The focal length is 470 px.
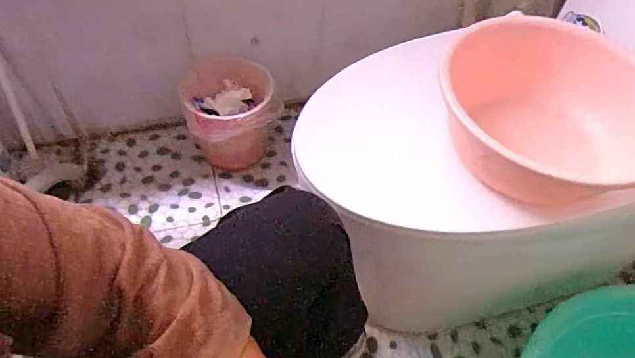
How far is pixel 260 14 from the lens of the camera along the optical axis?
120.3 centimetres

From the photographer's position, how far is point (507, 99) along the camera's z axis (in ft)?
2.225

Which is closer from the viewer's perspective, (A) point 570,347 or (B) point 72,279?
(B) point 72,279

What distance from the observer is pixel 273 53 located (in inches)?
52.06

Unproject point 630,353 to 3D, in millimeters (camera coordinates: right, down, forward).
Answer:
(499, 278, 756)

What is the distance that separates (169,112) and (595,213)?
3.088 feet

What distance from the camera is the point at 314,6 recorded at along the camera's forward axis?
1208 millimetres

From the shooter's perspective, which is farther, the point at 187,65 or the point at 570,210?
the point at 187,65

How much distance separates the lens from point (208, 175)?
1136 mm

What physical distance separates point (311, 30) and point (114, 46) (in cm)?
49.9

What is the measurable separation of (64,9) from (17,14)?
0.085 metres

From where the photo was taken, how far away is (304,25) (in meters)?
1.260

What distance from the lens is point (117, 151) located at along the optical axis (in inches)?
45.80

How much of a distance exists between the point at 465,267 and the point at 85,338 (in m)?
0.737

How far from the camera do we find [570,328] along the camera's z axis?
2.488 feet

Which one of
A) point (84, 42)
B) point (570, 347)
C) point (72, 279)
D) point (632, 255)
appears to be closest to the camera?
point (72, 279)

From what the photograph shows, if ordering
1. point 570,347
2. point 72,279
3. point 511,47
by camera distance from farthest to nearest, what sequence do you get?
point 570,347
point 511,47
point 72,279

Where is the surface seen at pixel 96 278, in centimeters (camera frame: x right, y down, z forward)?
(-16.9, 7.6, 36.2)

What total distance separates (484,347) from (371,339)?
21.6cm

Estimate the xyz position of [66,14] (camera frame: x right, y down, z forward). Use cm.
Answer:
(-52.3, -34.3, 98.5)

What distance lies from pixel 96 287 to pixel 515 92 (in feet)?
1.916

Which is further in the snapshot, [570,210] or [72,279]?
[570,210]

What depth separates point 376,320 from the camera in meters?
0.921
